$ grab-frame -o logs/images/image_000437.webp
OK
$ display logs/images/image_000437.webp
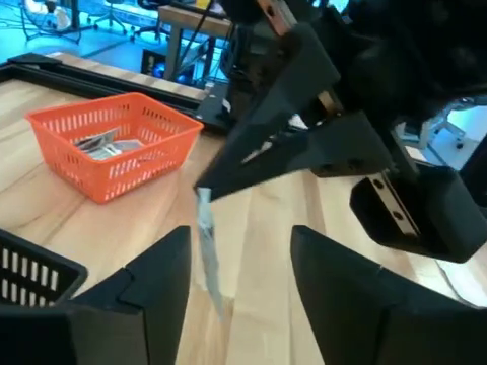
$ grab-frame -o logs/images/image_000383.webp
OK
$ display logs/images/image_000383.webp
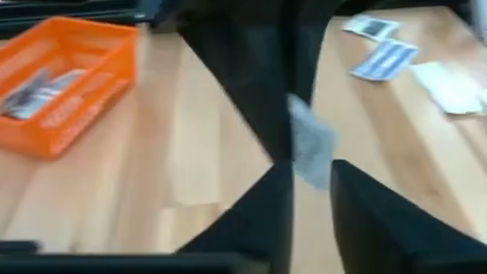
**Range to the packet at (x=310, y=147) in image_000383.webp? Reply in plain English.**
Close to 15.6 cm.

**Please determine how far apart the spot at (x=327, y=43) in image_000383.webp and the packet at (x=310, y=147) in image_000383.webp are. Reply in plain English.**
Looks like 34.6 cm.

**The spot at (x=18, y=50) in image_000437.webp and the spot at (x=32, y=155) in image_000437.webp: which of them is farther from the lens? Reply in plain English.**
The spot at (x=18, y=50) in image_000437.webp, I'd say.

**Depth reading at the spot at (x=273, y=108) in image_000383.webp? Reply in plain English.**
About 15.9 cm.

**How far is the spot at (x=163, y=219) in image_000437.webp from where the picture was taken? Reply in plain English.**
Close to 32.1 cm.

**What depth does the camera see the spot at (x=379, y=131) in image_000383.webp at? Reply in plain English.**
Estimated at 34.9 cm.

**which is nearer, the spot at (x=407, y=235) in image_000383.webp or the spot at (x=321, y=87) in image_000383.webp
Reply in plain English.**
That's the spot at (x=407, y=235) in image_000383.webp.

